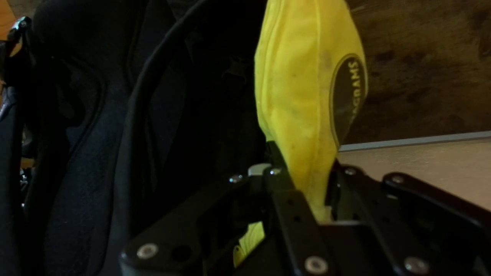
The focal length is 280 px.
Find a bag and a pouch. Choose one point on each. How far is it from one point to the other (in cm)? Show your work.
Bag: at (92, 160), depth: about 30.5 cm
Pouch: at (299, 84), depth: about 12.8 cm
Gap across the image: about 19.8 cm
Depth gap = 30.5 - 12.8 = 17.7 cm
Total distance = sqrt(gap across the image^2 + depth gap^2) = sqrt(19.8^2 + 17.7^2) = 26.6 cm
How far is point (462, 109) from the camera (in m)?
0.346
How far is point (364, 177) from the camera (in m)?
0.124
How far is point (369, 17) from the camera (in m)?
0.336
